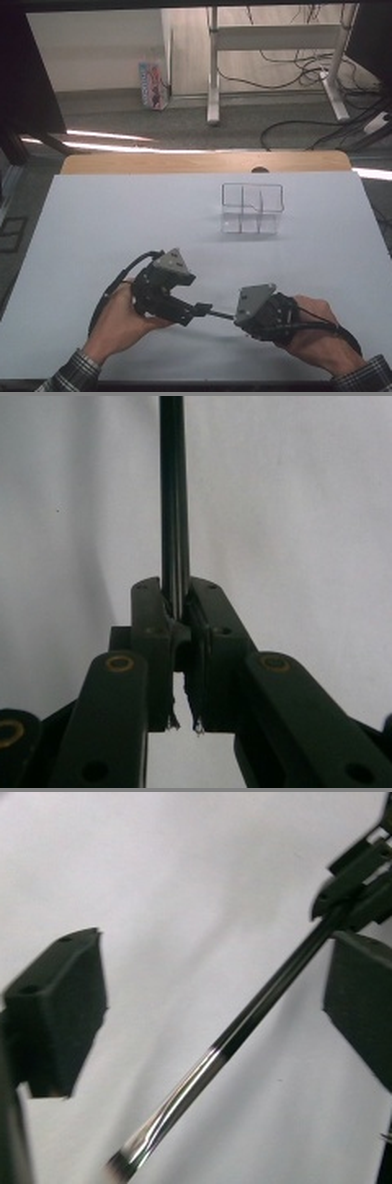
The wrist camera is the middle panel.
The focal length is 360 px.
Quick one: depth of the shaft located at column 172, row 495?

3.7 in

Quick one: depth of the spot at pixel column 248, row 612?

6.9 in

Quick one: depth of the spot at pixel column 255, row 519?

7.4 in

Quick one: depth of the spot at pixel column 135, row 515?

6.5 in

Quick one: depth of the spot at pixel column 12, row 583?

5.6 in

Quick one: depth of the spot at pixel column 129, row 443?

6.8 in

